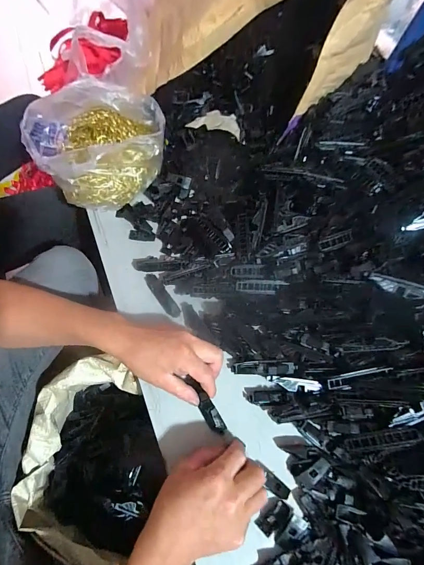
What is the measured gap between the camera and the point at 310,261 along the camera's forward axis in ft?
1.577

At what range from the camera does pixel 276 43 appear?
609 millimetres

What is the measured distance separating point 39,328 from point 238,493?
308 mm

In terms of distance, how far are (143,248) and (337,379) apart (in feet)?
1.120

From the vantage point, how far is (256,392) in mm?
417

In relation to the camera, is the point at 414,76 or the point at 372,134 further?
the point at 414,76

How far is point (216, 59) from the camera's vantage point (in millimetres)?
611

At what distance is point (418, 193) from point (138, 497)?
595 millimetres

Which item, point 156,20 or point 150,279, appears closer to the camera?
point 150,279

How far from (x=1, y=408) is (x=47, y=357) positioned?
0.106 m

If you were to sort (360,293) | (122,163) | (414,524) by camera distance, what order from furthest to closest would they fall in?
(122,163)
(360,293)
(414,524)

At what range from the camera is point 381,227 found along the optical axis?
1.571ft

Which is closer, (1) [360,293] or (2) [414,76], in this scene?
(1) [360,293]

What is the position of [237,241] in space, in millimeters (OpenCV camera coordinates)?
(32, -54, 517)

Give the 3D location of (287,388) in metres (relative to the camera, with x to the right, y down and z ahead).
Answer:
(0.096, 0.145, 0.415)

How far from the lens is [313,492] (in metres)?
0.360

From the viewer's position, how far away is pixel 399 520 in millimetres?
341

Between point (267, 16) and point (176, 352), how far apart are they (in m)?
0.556

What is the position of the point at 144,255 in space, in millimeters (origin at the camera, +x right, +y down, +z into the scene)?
(-115, -37, 512)

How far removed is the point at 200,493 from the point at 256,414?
0.473 feet

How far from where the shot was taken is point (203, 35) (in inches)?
21.03

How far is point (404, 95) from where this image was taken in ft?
1.887

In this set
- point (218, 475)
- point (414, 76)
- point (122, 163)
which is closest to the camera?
point (218, 475)
